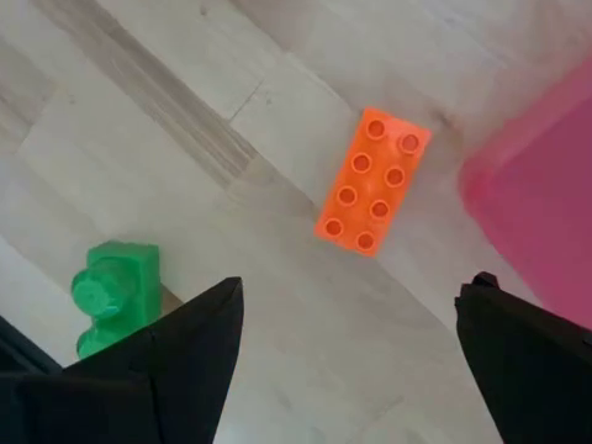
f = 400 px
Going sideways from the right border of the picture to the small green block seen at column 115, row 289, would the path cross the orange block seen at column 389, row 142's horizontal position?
yes
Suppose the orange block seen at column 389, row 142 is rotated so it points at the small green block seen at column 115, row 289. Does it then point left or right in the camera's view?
left
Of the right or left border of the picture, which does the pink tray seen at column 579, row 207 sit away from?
left
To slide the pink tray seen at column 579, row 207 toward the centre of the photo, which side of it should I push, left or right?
right
